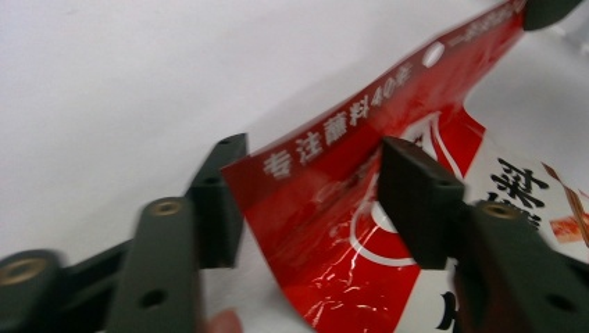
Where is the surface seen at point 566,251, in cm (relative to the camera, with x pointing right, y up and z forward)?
(12.1, -3.8, 13.2)

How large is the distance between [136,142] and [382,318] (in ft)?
0.400

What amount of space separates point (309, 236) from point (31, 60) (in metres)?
0.155

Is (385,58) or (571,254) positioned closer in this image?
(571,254)

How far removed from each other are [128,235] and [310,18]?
17.8cm

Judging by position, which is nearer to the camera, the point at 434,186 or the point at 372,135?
the point at 434,186

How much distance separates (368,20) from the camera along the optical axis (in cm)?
22.5

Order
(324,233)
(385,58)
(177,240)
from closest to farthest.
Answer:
(177,240) < (324,233) < (385,58)

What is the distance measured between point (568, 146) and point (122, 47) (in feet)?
0.906

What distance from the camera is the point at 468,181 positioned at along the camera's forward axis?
0.501 ft

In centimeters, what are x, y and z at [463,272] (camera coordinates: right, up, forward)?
(4.0, -2.5, 7.1)

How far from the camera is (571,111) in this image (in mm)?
217

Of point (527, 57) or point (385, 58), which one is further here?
point (527, 57)

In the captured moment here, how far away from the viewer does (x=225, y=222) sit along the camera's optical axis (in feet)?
0.253

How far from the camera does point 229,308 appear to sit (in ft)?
0.341

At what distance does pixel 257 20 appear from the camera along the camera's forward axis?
19.5cm

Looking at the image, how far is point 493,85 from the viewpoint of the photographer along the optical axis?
0.213m

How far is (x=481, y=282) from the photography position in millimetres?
64

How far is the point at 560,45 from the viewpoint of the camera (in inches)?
10.74

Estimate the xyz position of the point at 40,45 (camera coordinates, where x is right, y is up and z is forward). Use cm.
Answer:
(-12.4, 6.0, 14.7)

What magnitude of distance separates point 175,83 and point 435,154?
140 millimetres

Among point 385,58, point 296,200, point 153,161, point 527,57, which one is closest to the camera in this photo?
point 296,200

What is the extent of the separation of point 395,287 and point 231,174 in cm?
8.6
